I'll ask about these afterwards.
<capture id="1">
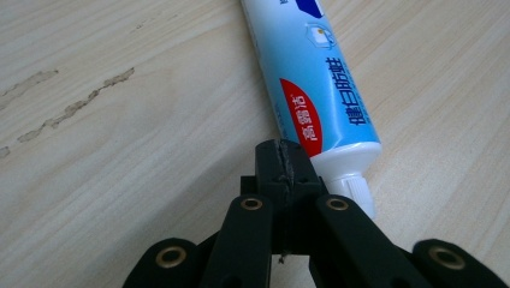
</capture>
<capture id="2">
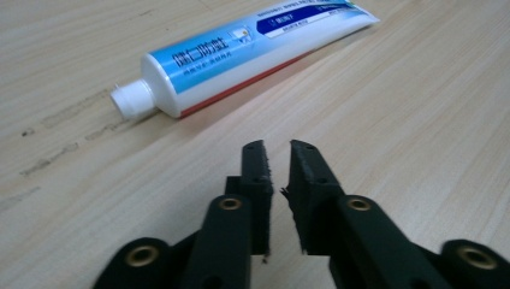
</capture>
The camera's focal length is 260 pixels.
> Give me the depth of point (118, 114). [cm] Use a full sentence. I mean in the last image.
The distance from the camera to point (118, 114) is 15.8 centimeters.
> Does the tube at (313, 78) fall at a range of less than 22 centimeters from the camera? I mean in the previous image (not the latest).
yes
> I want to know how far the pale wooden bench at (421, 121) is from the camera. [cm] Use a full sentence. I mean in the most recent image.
In camera coordinates, the pale wooden bench at (421, 121) has a depth of 17.9 centimeters.
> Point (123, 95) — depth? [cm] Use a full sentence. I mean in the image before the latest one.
Point (123, 95) appears at a camera distance of 13.1 centimeters.
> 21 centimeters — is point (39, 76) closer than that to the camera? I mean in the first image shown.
yes
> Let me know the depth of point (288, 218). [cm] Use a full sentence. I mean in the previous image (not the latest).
The scene depth at point (288, 218) is 7.7 centimeters.
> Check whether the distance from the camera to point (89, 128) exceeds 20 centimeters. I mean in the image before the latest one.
no
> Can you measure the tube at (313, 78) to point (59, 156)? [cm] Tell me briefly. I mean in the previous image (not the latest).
Straight-line distance, the tube at (313, 78) to point (59, 156): 11.8 centimeters.
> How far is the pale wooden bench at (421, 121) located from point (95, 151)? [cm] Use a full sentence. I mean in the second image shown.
The 3D distance between the pale wooden bench at (421, 121) and point (95, 151) comes to 20.8 centimeters.
